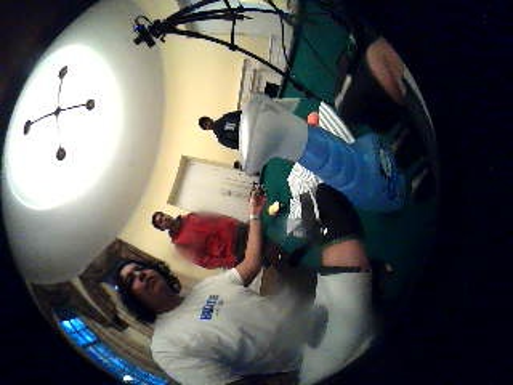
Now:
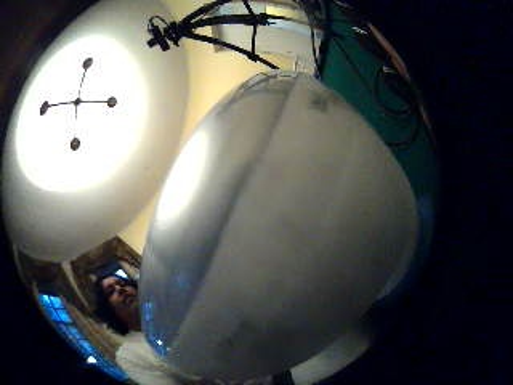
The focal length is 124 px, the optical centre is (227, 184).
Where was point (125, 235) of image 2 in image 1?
[125, 235]
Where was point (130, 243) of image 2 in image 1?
[133, 242]
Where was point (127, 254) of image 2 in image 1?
[132, 254]
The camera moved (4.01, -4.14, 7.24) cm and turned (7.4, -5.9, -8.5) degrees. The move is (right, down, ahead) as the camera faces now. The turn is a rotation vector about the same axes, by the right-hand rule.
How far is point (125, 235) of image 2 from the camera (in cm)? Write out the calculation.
In image 1: (125, 235)
Lens distortion: too large to triangulate
Depth by eye ≈ 242.5 cm
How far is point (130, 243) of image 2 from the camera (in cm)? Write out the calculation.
In image 1: (133, 242)
Lens distortion: too large to triangulate
Depth by eye ≈ 230.5 cm
